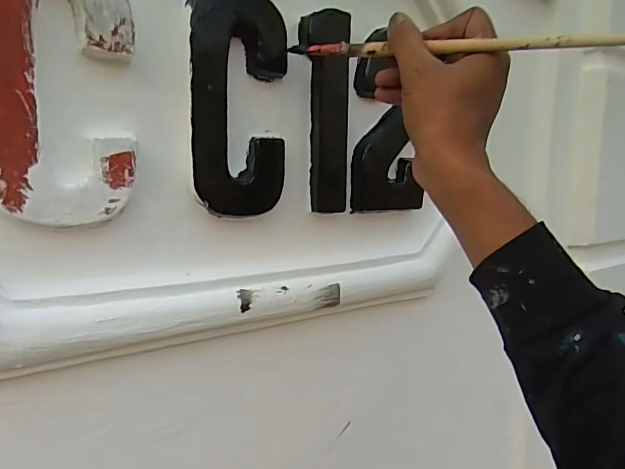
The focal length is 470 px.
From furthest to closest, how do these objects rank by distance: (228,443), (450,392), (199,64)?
(450,392) → (228,443) → (199,64)

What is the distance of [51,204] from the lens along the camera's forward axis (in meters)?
0.354

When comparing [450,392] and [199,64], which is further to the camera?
[450,392]

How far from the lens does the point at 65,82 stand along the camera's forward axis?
35.6 centimetres

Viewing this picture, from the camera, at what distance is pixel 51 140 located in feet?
1.152

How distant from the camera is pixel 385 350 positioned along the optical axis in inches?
22.18

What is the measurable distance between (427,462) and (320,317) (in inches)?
12.44

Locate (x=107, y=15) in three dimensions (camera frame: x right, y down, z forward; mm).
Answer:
(-151, -161, 357)

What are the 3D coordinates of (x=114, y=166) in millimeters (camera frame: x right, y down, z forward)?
(-152, -53, 372)

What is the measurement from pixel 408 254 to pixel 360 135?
0.152m

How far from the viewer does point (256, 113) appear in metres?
0.447

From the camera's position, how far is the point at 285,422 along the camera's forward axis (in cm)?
51.5

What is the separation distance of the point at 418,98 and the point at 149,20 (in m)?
0.229

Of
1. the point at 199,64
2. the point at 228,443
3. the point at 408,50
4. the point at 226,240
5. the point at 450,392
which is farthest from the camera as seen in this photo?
the point at 450,392

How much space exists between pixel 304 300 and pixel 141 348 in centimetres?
15.1

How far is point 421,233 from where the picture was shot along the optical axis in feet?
1.824

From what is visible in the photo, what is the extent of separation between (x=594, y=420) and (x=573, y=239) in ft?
1.662

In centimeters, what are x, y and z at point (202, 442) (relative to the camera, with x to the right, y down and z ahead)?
(-11.0, 21.0, 48.0)

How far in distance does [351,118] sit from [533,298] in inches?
11.39

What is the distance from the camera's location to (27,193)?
34.6 centimetres

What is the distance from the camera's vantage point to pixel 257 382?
1.618ft

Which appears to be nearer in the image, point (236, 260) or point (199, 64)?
point (199, 64)
